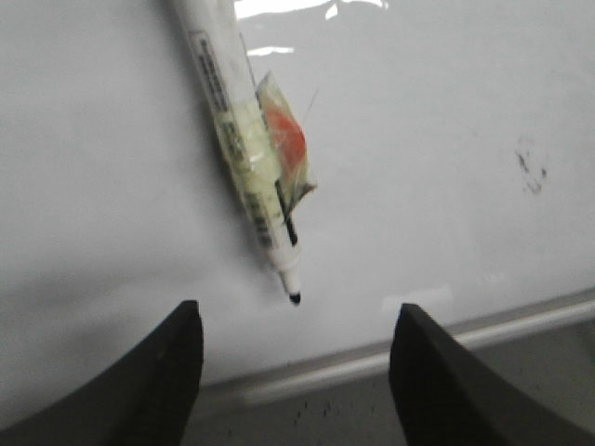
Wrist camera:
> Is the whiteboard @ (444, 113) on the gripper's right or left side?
Right.
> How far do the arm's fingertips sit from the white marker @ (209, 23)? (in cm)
~8.7 cm.
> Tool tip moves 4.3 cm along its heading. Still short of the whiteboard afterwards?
Yes.
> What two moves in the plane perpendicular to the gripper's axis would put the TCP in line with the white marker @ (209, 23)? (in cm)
Left: 2.4 cm, then up: 7.4 cm.
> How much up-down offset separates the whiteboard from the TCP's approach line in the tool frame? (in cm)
Up: 4.2 cm.
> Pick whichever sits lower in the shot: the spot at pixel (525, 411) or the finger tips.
The spot at pixel (525, 411).
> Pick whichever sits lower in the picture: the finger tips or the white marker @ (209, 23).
The finger tips.
